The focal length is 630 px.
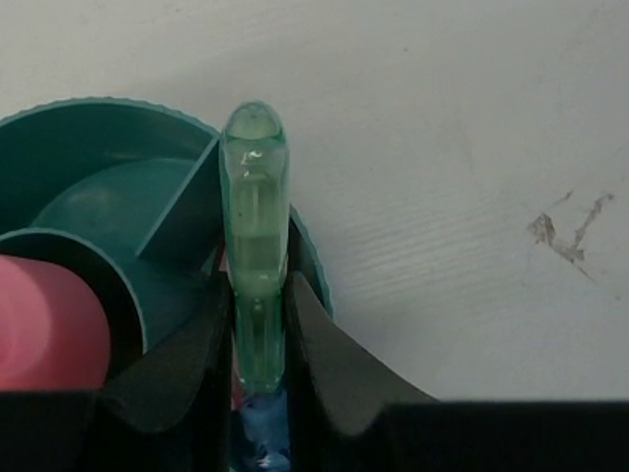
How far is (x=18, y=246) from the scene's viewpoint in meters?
0.156

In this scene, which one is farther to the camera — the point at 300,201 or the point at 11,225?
the point at 300,201

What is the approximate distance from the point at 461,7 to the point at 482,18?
10 mm

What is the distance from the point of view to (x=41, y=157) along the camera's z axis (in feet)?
0.703

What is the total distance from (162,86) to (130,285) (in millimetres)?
156

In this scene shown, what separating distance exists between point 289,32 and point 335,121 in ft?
0.157

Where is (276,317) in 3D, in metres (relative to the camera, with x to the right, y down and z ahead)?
(-0.008, 0.017, 0.135)

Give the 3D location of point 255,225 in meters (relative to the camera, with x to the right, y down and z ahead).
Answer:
(-0.011, -0.002, 0.120)

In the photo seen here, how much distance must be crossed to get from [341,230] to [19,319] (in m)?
0.166

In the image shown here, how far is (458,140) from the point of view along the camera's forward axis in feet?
0.883

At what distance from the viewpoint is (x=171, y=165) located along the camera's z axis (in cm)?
24.2

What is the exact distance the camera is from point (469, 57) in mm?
273

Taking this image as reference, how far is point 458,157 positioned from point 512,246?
0.140 ft

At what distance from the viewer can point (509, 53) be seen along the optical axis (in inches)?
10.70

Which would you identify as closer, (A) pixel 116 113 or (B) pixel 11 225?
(A) pixel 116 113

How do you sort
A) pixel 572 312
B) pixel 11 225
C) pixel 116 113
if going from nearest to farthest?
pixel 116 113 < pixel 11 225 < pixel 572 312

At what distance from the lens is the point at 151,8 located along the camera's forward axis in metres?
0.288

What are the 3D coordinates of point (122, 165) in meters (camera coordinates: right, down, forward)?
(-0.077, -0.028, 0.244)

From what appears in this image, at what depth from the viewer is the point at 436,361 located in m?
0.259

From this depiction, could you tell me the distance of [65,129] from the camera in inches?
7.90

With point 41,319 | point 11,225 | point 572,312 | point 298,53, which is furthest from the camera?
point 298,53

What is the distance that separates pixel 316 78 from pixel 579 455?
25.7 centimetres

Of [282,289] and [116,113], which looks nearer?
[282,289]
